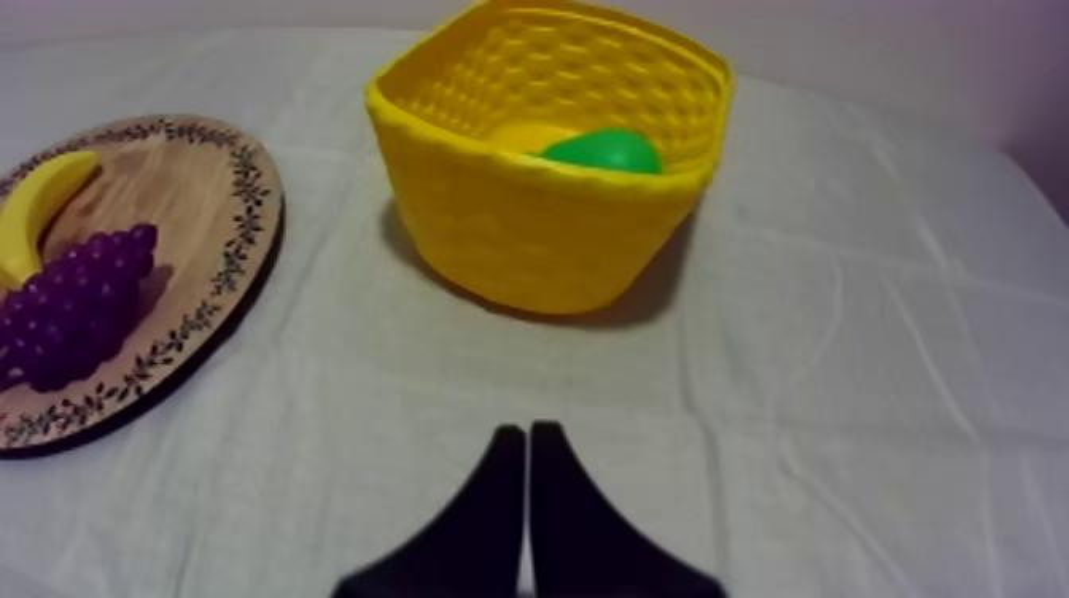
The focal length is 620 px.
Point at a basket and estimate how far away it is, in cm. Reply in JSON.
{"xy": [540, 72], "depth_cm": 44.5}
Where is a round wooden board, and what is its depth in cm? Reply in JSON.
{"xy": [186, 178], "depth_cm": 37.8}
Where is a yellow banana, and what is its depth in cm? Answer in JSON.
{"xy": [46, 190], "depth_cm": 32.5}
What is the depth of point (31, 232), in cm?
30.1
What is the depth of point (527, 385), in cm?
31.5
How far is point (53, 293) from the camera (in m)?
0.242
